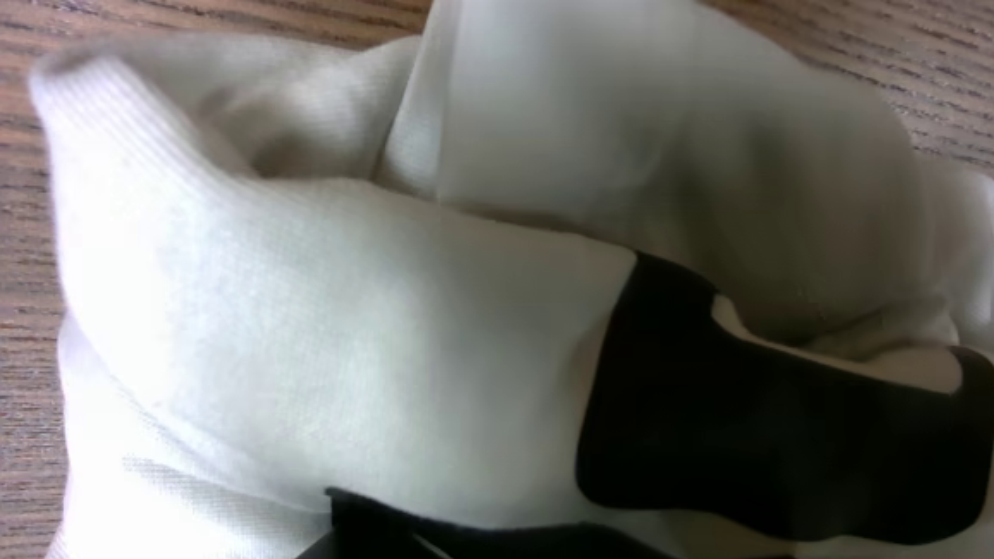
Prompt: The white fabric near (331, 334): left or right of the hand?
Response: left

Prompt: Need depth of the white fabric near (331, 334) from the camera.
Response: ~48 millimetres

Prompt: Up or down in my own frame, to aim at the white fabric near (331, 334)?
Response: up

